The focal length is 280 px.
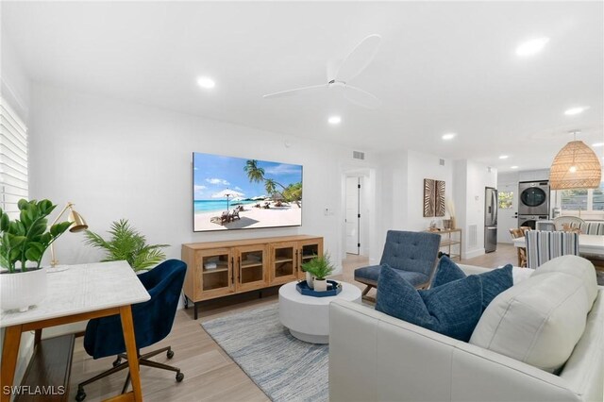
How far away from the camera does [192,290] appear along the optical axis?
3.16 m

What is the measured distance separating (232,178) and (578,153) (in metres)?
4.25

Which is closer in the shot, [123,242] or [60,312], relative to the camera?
[60,312]

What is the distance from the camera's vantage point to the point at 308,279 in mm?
2762

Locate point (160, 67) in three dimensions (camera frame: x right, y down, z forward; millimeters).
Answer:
(-1169, -1107, 2303)

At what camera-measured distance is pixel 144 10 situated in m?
1.65

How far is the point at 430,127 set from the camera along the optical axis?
4.04 m

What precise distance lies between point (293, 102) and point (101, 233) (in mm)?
2482

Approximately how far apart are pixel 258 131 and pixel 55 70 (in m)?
2.28

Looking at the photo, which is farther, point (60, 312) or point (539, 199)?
point (539, 199)

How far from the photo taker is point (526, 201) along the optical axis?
8.67 metres

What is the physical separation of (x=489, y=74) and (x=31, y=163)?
422 centimetres

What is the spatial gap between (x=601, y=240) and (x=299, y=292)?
4047 millimetres

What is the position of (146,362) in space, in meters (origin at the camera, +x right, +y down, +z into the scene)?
(-1.11, 1.16, 1.99)

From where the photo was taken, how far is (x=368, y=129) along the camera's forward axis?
417 cm

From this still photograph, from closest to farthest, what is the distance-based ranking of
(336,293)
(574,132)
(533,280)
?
(533,280) → (336,293) → (574,132)

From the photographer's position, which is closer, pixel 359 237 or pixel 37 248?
pixel 37 248

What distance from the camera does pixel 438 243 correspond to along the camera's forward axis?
324 cm

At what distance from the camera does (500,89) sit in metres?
2.70

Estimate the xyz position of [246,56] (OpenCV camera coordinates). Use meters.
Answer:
(-0.42, -1.11, 2.12)

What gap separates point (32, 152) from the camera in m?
2.61

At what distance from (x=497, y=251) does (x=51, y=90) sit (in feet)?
31.6

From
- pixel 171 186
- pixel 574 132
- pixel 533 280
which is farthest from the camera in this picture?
pixel 574 132
